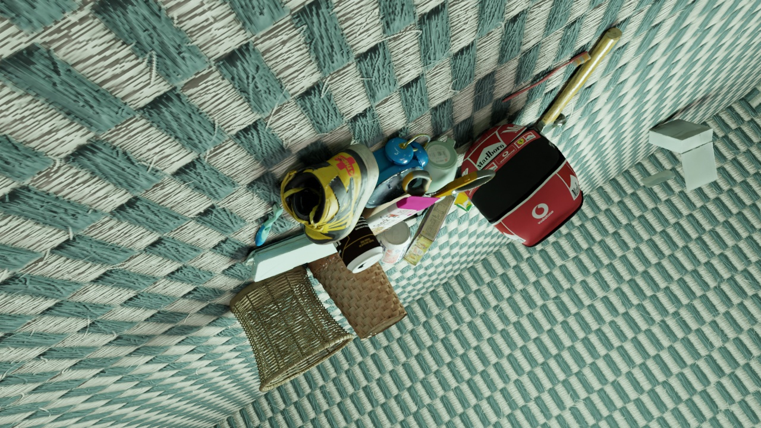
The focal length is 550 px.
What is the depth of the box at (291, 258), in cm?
102.4
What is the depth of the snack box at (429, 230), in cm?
132.4
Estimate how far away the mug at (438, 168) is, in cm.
100.5
